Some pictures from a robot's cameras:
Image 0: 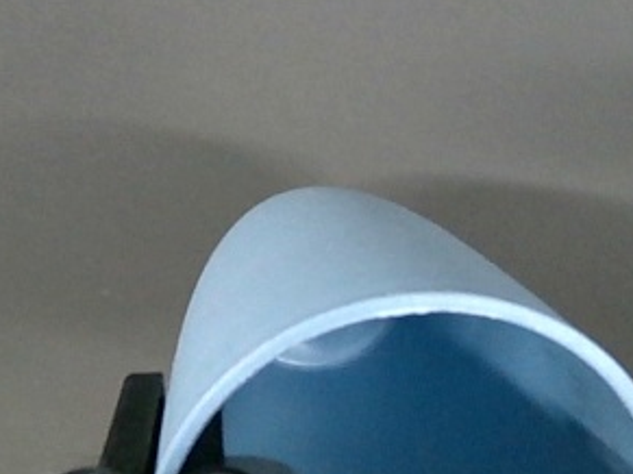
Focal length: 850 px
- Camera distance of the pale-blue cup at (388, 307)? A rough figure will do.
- 5 inches
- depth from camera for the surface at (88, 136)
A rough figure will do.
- 11 inches
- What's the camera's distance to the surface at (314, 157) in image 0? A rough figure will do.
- 11 inches
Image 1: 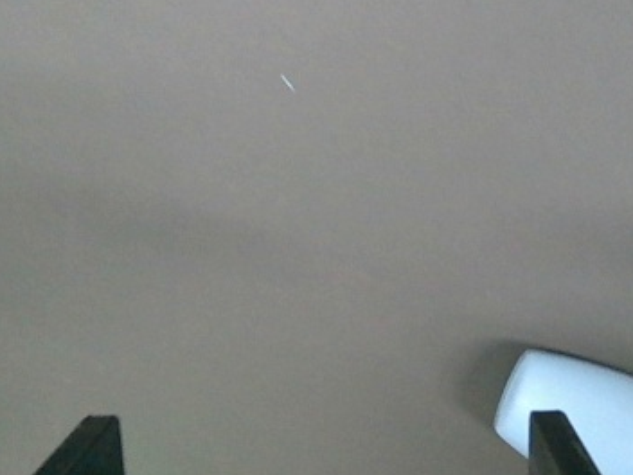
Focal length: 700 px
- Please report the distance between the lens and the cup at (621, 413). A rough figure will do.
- 14 inches
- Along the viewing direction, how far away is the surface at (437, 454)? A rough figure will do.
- 18 inches
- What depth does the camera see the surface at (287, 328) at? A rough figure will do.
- 18 inches
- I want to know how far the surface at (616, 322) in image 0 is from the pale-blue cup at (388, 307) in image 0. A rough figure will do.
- 7 inches
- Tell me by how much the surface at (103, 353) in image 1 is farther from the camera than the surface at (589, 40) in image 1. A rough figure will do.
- 6 inches
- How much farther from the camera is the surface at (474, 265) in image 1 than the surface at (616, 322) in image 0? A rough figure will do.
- 5 inches
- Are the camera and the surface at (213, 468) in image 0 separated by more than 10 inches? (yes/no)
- no
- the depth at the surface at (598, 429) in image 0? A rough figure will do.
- 6 inches
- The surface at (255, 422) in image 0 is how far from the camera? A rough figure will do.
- 9 inches
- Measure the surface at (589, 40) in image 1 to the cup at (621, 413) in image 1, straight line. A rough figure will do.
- 8 inches
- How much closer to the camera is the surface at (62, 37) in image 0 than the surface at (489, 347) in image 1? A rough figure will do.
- 7 inches
